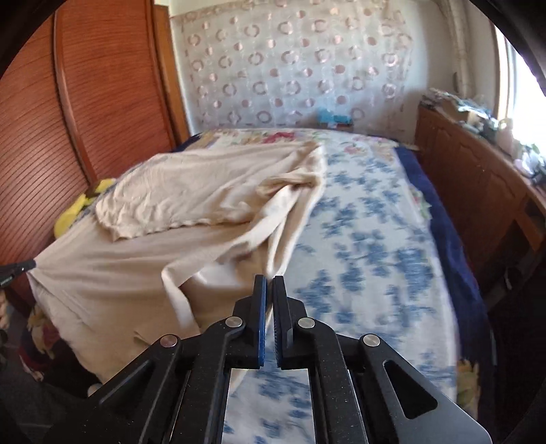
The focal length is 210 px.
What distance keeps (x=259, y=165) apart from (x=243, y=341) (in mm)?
315

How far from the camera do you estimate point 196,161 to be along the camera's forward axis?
0.413m

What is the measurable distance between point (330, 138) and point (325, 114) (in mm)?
730

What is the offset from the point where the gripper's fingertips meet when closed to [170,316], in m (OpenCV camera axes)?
(-0.091, 0.046, 0.038)

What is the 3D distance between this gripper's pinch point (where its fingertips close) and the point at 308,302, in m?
0.070

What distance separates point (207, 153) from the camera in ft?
1.404

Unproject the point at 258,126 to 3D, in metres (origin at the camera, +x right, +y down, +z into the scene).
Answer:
(-0.091, -1.036, 2.008)

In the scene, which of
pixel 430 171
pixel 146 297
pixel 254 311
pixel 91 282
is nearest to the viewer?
pixel 254 311

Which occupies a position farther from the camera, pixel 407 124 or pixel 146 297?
pixel 407 124

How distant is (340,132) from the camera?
4.137ft

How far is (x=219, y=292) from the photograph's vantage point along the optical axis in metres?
0.158

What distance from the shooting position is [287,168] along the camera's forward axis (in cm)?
32.5

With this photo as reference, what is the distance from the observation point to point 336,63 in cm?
138.9

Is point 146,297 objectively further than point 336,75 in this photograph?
No

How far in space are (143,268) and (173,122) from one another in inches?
53.44

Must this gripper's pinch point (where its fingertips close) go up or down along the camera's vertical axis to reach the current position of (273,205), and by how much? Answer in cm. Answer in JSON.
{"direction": "up", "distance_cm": 5.7}

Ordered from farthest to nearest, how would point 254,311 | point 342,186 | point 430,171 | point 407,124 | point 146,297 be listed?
point 407,124 → point 430,171 → point 342,186 → point 146,297 → point 254,311

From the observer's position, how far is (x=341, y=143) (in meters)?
1.120

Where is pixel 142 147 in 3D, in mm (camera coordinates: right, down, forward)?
(-737, -470, 1026)

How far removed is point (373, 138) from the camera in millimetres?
1192

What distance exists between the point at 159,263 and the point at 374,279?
0.234 m

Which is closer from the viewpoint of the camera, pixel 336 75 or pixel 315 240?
pixel 315 240

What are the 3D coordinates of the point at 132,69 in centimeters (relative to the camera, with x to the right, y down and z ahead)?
(-76.4, -89.6, 75.8)

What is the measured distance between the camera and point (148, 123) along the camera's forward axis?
1030 mm

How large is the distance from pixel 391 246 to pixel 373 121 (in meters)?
1.960

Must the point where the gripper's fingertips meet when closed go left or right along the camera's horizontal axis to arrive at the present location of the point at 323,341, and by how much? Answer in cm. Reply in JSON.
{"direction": "right", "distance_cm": 1.9}

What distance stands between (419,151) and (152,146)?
2.224 m
